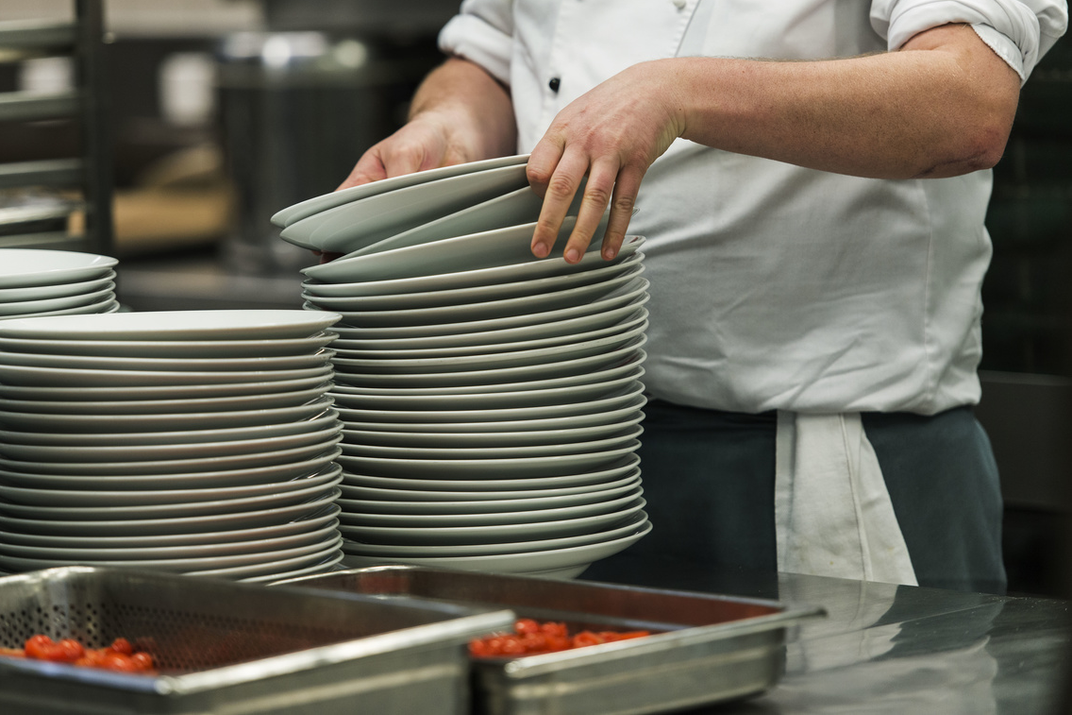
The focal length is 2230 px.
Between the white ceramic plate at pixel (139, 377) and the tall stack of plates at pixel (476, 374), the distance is one foot.
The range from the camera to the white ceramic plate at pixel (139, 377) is six feet.
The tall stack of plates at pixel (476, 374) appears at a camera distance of six feet.
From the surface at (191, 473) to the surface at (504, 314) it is one foot.
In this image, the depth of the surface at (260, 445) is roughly six feet.
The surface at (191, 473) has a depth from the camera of six feet.
